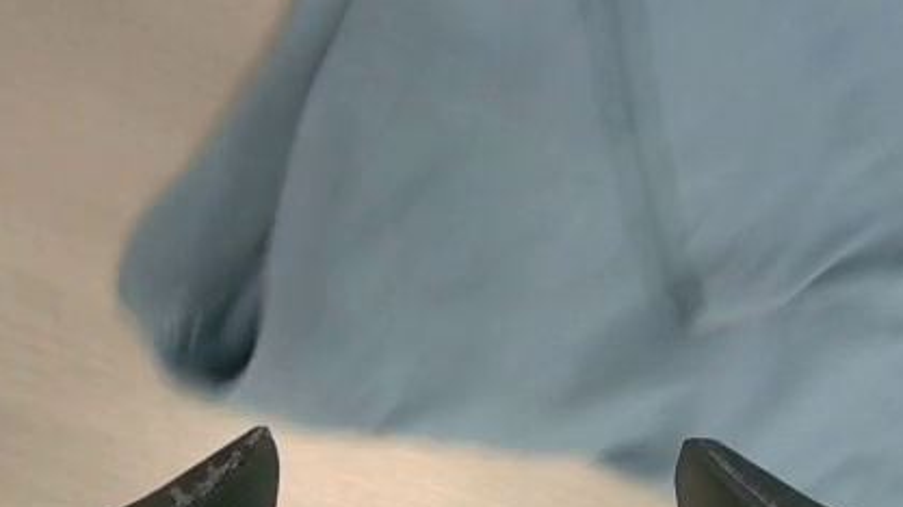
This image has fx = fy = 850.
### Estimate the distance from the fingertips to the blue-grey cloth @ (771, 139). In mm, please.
165mm.

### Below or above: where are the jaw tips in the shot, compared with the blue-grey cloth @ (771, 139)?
Below.

